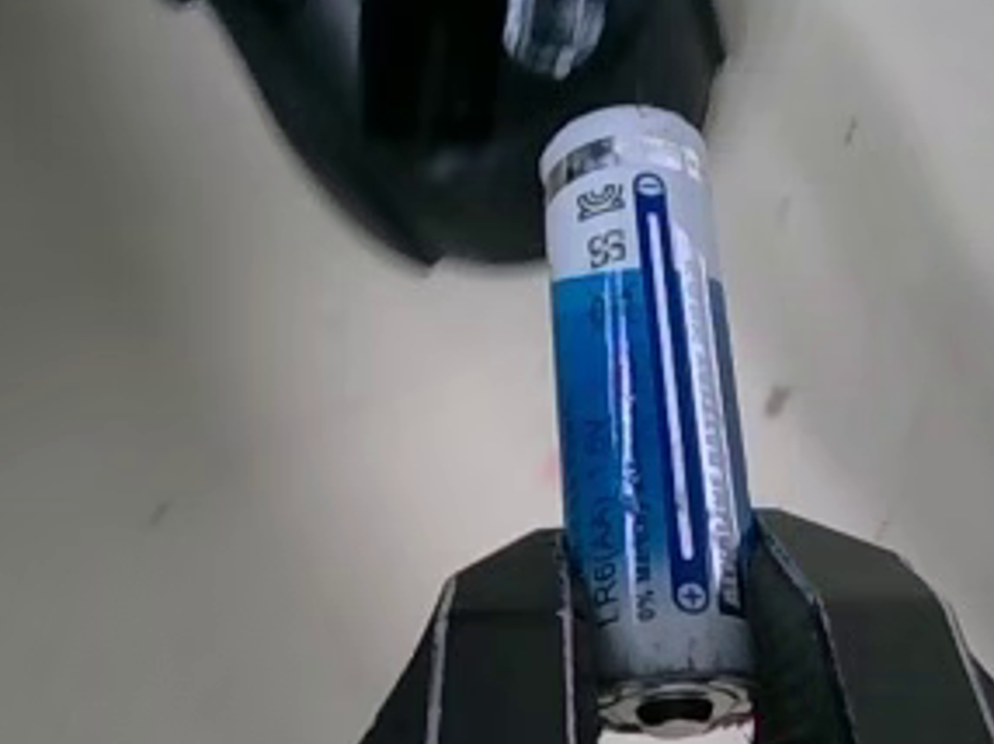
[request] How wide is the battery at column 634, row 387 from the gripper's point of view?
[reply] 0.5 in
